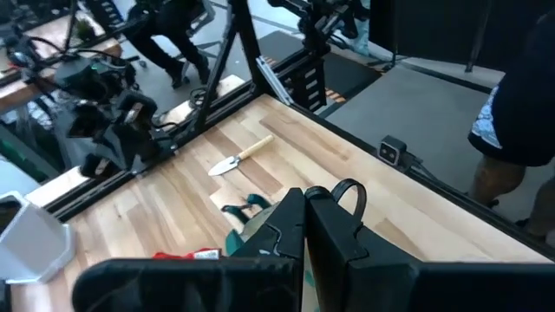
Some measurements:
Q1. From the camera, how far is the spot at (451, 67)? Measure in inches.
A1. The spot at (451, 67) sits about 86.5 in away.

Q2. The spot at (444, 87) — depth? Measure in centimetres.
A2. I'd estimate 205.6 cm.

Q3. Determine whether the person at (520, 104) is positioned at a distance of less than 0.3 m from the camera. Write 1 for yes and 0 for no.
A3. 0

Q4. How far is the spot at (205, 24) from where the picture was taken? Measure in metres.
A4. The depth is 3.007 m.

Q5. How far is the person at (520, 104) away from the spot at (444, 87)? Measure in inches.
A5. ~60.3 in

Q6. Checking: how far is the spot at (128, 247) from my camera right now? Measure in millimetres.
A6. 574 mm from the camera.

